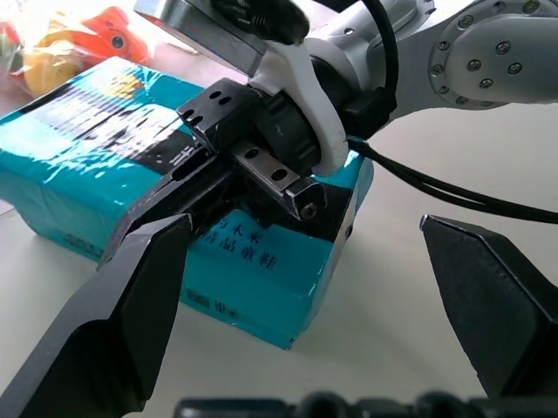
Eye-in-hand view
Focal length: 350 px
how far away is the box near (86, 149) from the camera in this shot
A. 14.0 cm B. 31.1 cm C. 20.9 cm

C.

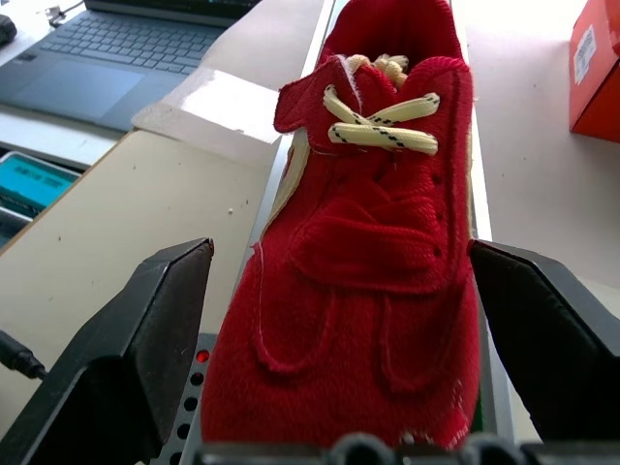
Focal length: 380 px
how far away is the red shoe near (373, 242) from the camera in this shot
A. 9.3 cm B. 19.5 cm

A.

